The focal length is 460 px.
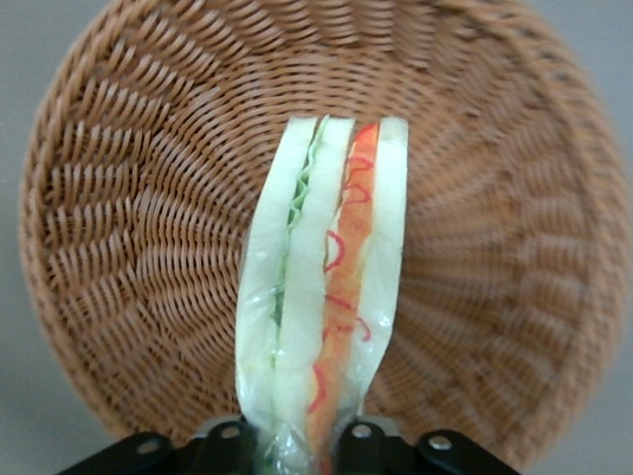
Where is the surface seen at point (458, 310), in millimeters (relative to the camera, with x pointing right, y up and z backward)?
(79, -41, -250)

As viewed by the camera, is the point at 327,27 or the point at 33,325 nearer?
the point at 327,27

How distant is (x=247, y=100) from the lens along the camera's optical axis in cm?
25.0

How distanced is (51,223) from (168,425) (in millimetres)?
129

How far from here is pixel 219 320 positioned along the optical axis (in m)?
0.28

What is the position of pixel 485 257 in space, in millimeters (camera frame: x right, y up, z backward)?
(91, -11, -241)

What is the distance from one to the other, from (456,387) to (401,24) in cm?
19.2

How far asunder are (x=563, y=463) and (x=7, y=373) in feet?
1.22

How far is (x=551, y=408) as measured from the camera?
0.676 ft

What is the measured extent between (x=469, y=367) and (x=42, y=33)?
31.1cm

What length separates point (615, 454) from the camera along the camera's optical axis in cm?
26.0

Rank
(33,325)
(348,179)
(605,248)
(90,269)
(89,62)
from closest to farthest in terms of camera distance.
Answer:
1. (348,179)
2. (605,248)
3. (89,62)
4. (90,269)
5. (33,325)

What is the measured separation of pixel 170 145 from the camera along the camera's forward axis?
26.2cm

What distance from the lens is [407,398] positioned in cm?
26.5

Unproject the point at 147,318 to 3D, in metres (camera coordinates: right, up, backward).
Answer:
(-0.103, -0.049, -0.285)

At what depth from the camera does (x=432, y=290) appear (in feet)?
0.82

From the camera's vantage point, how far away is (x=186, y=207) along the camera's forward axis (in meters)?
0.27

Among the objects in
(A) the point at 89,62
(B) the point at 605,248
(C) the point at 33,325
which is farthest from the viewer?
(C) the point at 33,325

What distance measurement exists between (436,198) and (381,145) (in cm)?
9.9

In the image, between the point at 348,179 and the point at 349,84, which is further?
the point at 349,84

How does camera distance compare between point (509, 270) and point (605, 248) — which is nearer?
point (605, 248)

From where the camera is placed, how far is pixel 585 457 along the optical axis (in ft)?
0.87

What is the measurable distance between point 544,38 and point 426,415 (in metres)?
0.20
